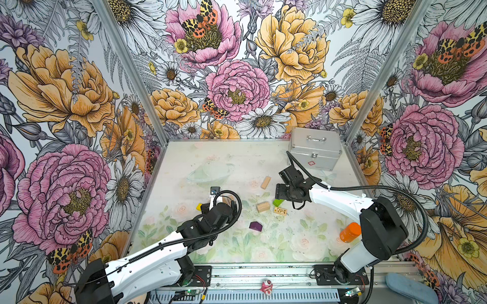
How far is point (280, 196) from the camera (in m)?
0.81
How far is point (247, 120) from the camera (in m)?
1.16
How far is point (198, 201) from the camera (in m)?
0.97
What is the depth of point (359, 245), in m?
0.55
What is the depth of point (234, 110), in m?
1.11
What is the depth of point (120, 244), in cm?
85.5
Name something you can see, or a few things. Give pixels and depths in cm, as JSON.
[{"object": "purple wood block", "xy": [256, 226], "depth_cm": 87.7}, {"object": "aluminium mounting rail", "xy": [370, 285], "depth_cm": 70.7}, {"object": "wide plain wood block", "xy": [262, 206], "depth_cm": 92.0}]
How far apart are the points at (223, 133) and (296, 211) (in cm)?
65.6
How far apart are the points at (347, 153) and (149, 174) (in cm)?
119.3
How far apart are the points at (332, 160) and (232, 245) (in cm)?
65.9
